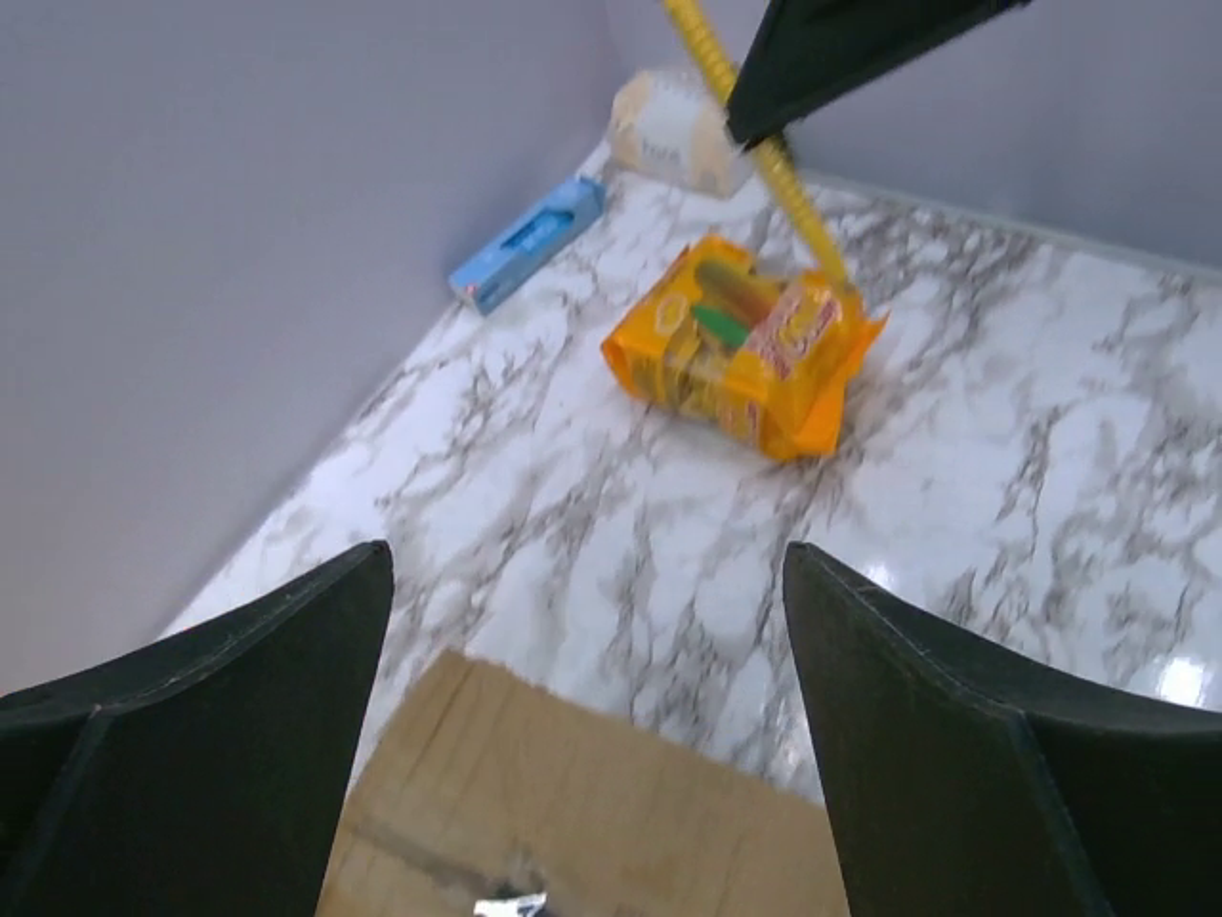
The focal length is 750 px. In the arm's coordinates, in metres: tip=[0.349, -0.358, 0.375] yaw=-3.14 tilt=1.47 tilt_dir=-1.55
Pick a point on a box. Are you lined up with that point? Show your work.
Box: at (493, 782)
Where the gripper would land, going straight down: (693, 761)
Offset right in the image ≈ -0.081 m
Offset up in the image ≈ -0.004 m
Image right, in the arm's axes = (cos(yaw), sin(yaw)) = (cos(-3.14), sin(-3.14)) = (-1.000, -0.002)
Image up, in the arm's axes = (-sin(yaw), cos(yaw)) = (0.002, -1.000)
Move = offset right × image right + offset up × image up = -0.081 × (-1.000, -0.002) + (-0.004) × (0.002, -1.000) = (0.081, 0.004) m
Target = tip + move = (0.349, -0.358) + (0.081, 0.004) = (0.430, -0.354) m
Length of the move = √(0.081² + 0.004²) = 0.081 m
Lined up (within 0.02 m)? 0.081 ≥ 0.02, so no
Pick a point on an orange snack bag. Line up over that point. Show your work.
Orange snack bag: at (728, 344)
Where the gripper would land, going straight down: (693, 761)
Offset right in the image ≈ 0.031 m
Offset up in the image ≈ 0.291 m
Image right, in the arm's axes = (cos(yaw), sin(yaw)) = (cos(-3.14), sin(-3.14)) = (-1.000, -0.002)
Image up, in the arm's axes = (-sin(yaw), cos(yaw)) = (0.002, -1.000)
Move = offset right × image right + offset up × image up = 0.031 × (-1.000, -0.002) + 0.291 × (0.002, -1.000) = (-0.030, -0.291) m
Target = tip + move = (0.349, -0.358) + (-0.030, -0.291) = (0.319, -0.649) m
Length of the move = √((-0.030)² + (-0.291)²) = 0.293 m
Lined up to begin with (within 0.02 m)? 0.293 ≥ 0.02, so no
